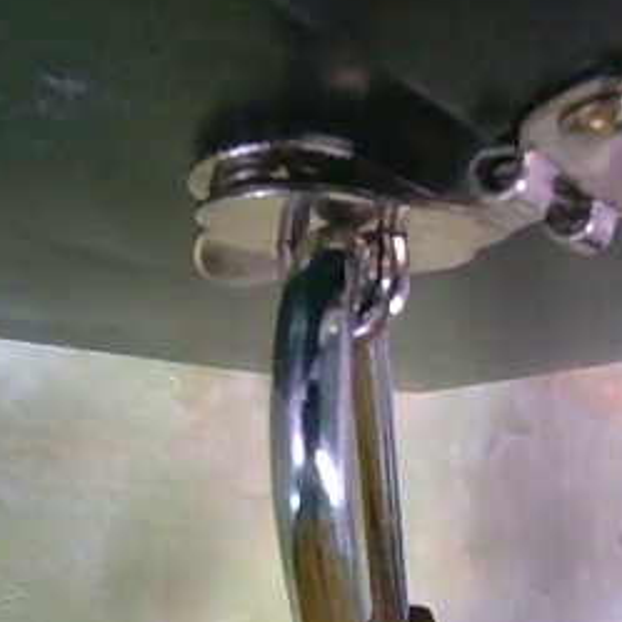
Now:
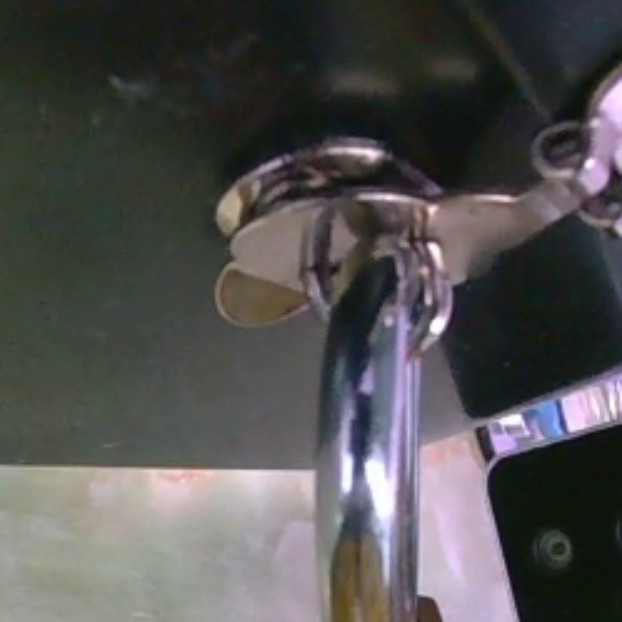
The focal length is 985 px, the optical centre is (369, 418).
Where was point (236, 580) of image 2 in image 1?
[461, 478]
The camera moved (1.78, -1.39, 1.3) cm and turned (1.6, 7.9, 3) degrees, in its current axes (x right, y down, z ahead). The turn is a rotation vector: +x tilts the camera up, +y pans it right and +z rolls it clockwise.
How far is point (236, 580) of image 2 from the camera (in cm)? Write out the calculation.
In image 1: (461, 478)
Lens distortion: small
Corrected for the turn = (461, 478) rotated by (-1.6, -7.9, -3) degrees = (329, 504)
Shift in x = 329 − 236 = 93 px
Pixels from centre = 329 − 369 = -40 px
Depth = (focal length × move right − pixels from centre × move ahead) ÷ shift = (985 × 1.78 − (-40) × 1.3) ÷ 93 = (1753.3 − (-52)) ÷ 93 = 1805.3 ÷ 93 = 19.4 cm
